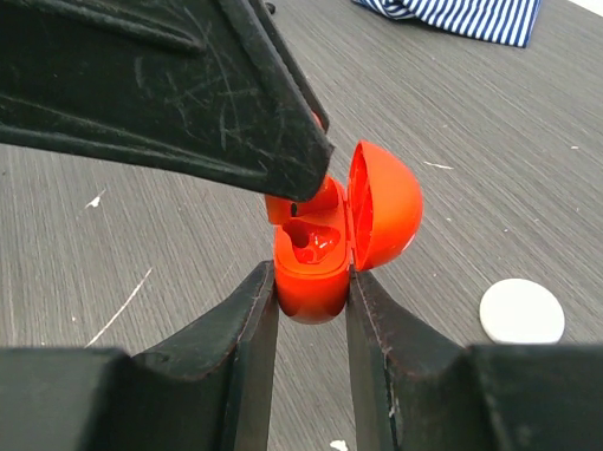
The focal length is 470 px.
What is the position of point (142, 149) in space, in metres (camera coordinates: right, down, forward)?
(-0.030, -0.015, 0.089)

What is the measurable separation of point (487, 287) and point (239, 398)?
0.887 ft

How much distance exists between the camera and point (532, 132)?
1.344 feet

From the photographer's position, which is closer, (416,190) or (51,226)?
(416,190)

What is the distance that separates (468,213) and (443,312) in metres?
0.093

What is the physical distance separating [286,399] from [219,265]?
11.2 centimetres

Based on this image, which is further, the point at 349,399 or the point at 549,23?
the point at 549,23

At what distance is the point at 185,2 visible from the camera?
0.262 feet

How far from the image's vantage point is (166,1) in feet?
0.261

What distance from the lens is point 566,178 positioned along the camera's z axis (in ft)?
1.214

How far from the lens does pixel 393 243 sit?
4.44 inches

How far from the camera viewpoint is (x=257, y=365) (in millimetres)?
96

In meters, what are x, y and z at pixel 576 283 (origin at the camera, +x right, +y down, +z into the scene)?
(0.186, 0.040, 0.306)

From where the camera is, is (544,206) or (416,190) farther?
(544,206)

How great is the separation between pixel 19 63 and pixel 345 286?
85 mm

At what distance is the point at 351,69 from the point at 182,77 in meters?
0.446

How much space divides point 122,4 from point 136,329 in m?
0.268

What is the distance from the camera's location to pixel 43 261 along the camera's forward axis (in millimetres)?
357

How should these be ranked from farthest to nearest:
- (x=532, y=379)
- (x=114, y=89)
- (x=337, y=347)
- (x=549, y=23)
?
(x=549, y=23), (x=337, y=347), (x=114, y=89), (x=532, y=379)

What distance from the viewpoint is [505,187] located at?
37.0cm

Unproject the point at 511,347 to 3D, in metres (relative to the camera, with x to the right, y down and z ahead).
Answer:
(0.016, 0.009, 0.034)

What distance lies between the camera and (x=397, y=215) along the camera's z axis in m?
0.113

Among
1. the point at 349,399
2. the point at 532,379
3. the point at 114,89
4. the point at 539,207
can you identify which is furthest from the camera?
the point at 539,207
